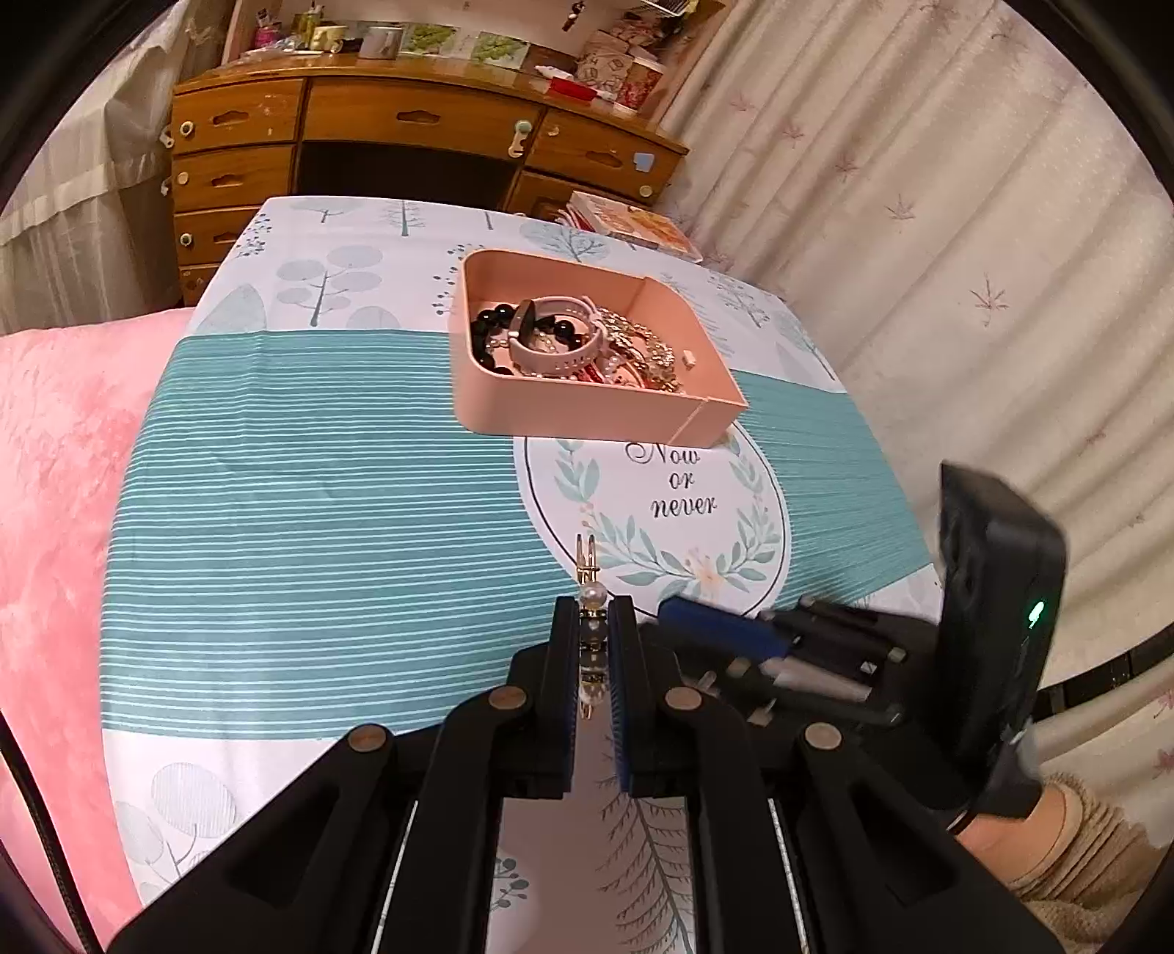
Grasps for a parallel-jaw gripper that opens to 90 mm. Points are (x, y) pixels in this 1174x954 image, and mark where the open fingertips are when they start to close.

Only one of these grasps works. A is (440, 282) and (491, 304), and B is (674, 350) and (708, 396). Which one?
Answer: A

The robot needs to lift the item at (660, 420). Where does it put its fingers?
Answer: [[413, 360], [496, 363]]

